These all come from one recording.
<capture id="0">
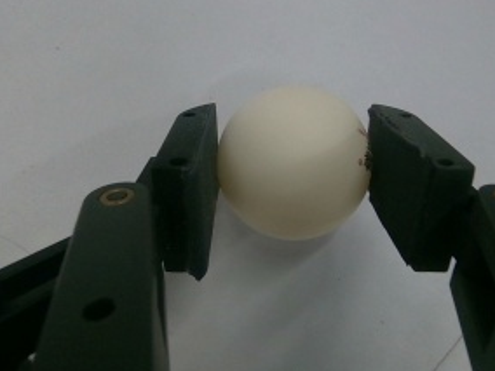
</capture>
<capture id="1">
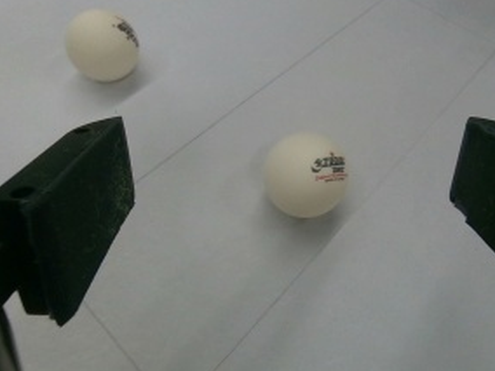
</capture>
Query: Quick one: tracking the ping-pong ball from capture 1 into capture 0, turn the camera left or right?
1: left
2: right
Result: 2
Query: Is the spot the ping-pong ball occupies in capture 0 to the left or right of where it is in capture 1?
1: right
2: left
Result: 1
